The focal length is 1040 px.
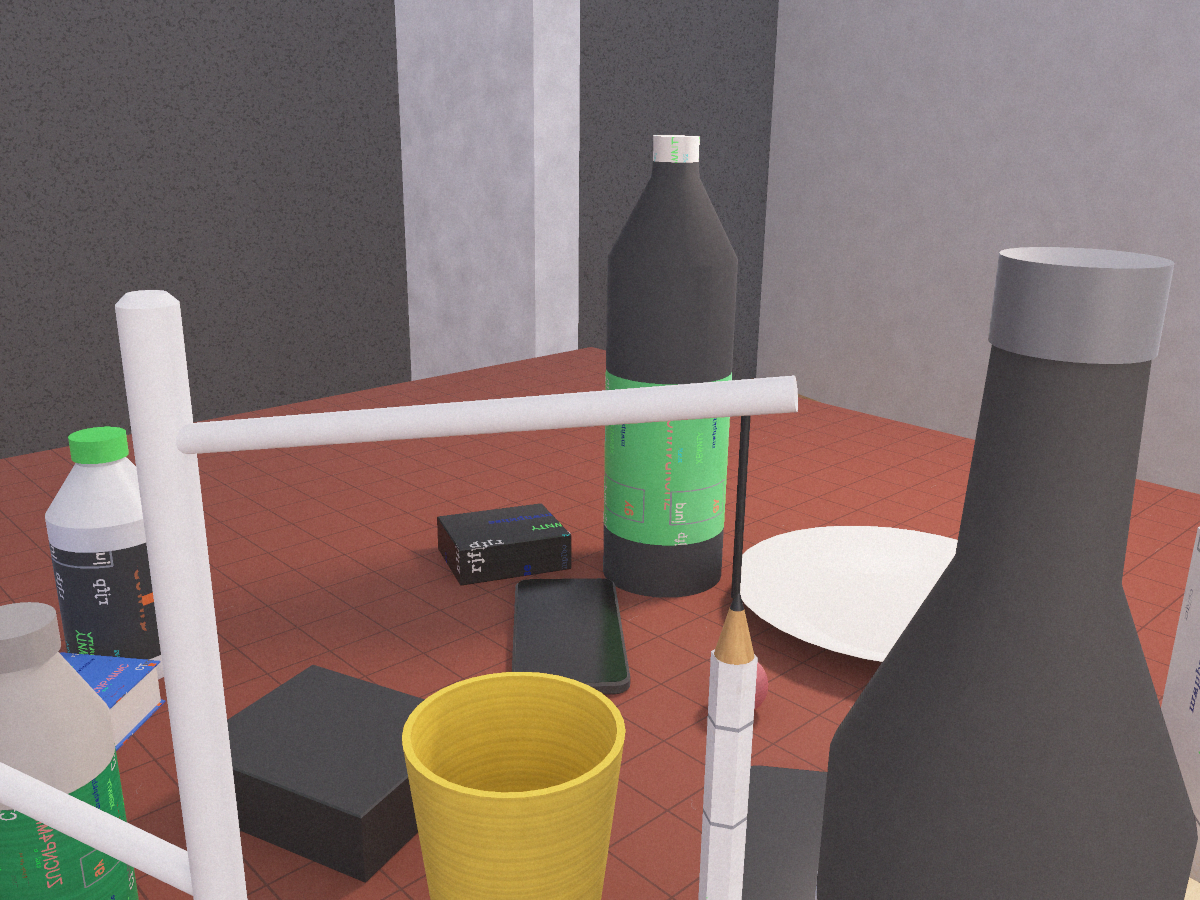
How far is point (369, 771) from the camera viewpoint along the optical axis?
0.479 metres

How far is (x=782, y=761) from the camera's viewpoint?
1.806 ft

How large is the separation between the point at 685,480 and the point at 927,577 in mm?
201

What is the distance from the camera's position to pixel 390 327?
147.66 inches

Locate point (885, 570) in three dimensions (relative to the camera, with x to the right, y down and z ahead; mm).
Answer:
(211, 89, 770)

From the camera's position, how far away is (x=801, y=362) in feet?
14.112

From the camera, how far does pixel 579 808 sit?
35.0cm

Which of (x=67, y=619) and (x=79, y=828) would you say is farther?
(x=67, y=619)

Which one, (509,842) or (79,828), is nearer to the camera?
(79,828)

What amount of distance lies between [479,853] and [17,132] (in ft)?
11.004

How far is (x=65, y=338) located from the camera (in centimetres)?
326.7

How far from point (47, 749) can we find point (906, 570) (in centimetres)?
58.1

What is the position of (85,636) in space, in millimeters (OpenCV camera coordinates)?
(-296, 107, 600)

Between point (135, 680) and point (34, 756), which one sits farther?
point (135, 680)

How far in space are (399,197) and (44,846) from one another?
3.452 metres

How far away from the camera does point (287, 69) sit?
10.991 feet

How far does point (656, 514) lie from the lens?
716mm
